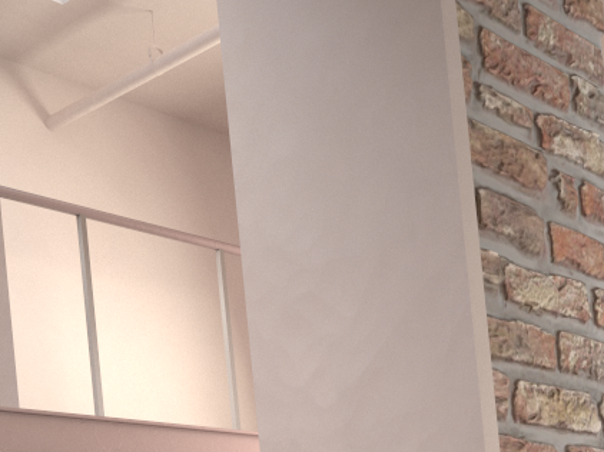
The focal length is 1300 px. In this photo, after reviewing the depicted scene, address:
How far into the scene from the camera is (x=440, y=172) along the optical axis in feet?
5.69

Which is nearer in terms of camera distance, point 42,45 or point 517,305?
point 517,305

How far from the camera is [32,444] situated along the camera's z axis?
18.5 feet

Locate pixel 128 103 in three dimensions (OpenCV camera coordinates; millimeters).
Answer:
(-965, -639, 7876)

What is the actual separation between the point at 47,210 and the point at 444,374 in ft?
18.8

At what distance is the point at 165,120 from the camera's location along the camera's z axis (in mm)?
8068

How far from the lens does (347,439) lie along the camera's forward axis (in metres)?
1.76

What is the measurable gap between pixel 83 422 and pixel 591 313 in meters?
4.28

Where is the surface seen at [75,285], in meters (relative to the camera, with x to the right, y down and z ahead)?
(-1.20, 0.32, 7.17)

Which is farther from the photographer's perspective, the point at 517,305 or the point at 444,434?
the point at 517,305

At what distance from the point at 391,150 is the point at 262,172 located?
232mm

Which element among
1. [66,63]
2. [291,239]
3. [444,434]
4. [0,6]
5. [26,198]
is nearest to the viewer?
[444,434]

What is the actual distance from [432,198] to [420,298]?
0.41ft

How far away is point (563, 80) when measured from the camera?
6.55ft

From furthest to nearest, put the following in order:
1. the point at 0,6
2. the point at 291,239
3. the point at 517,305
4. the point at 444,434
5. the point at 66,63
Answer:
the point at 66,63 > the point at 0,6 > the point at 291,239 > the point at 517,305 > the point at 444,434

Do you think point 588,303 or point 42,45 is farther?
point 42,45

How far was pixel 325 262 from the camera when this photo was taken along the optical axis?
1840mm

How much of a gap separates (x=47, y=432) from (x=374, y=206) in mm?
4203

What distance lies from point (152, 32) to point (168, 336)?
5.19 ft

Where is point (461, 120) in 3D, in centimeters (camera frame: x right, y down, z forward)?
(20, -13, 175)

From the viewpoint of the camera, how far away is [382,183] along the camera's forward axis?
1.80 meters

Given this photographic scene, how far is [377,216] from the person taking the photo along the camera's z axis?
5.88 feet

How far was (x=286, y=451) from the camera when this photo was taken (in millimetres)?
1828
